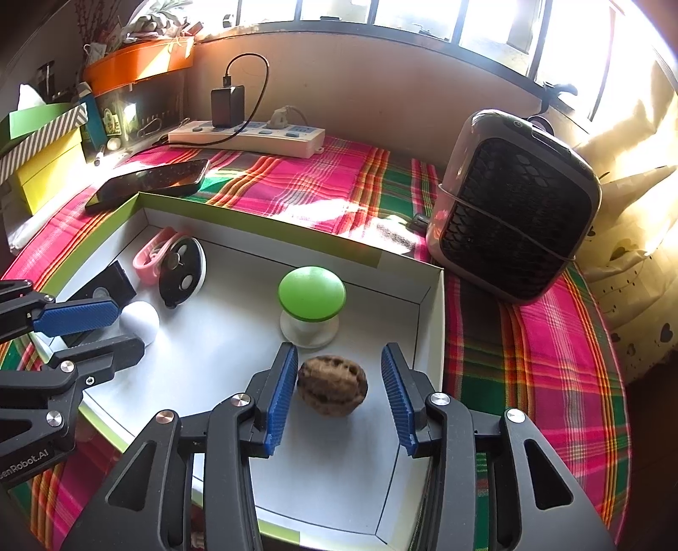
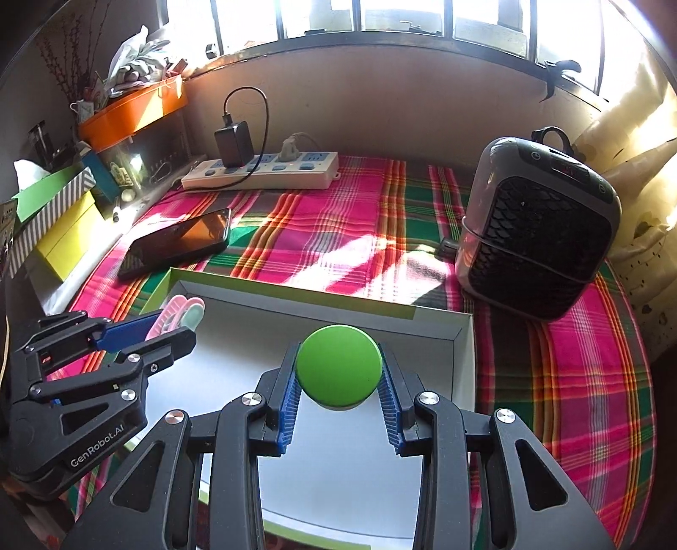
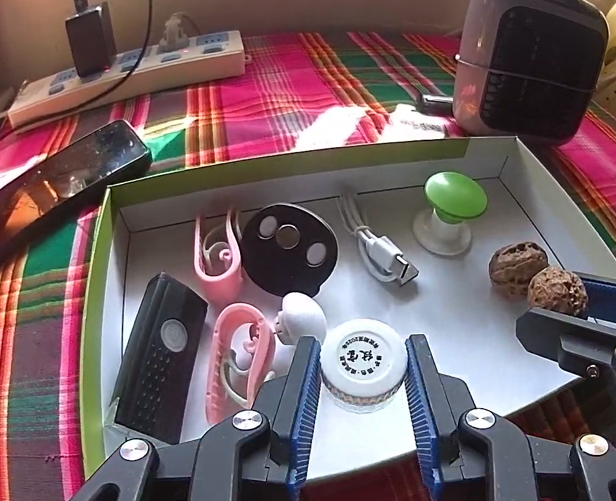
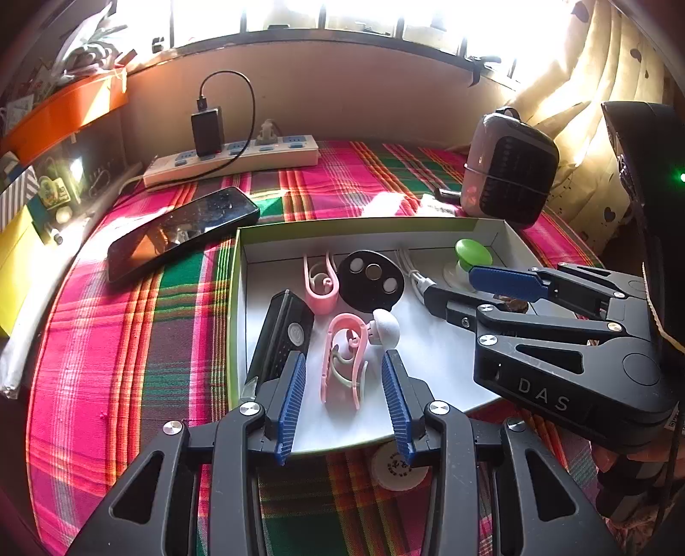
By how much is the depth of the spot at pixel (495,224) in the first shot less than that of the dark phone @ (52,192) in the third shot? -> 6.1 centimetres
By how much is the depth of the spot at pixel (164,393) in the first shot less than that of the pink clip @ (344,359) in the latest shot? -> 4.1 centimetres
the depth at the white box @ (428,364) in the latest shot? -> ~15.5 centimetres
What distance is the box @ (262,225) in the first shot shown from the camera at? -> ~15.4 centimetres
